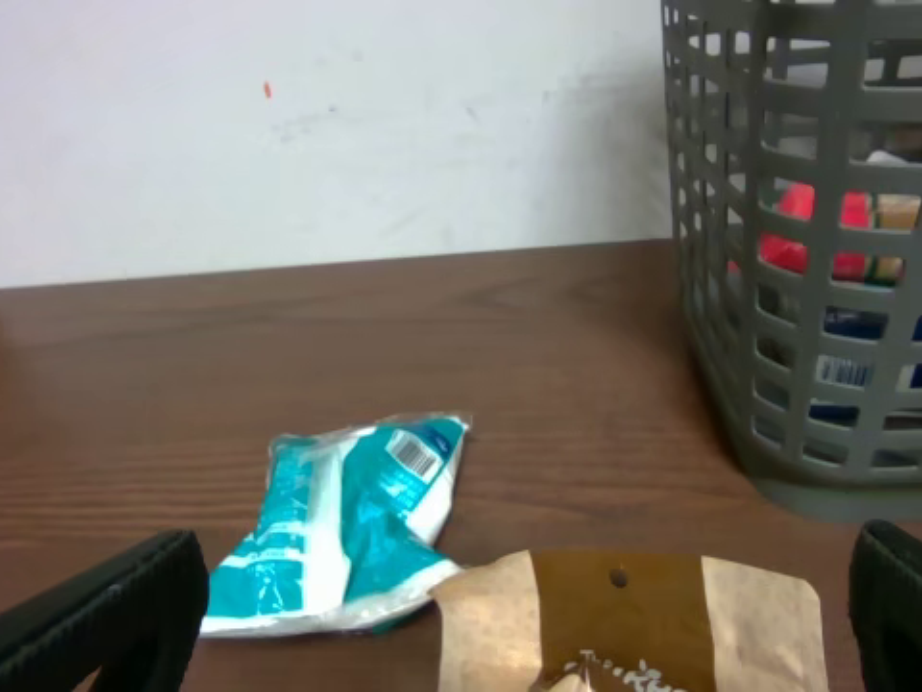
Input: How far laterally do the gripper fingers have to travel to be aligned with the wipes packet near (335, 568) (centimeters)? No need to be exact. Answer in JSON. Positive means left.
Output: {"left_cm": 7}
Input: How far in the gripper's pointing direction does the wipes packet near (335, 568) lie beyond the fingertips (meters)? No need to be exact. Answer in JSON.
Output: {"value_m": 0.12}
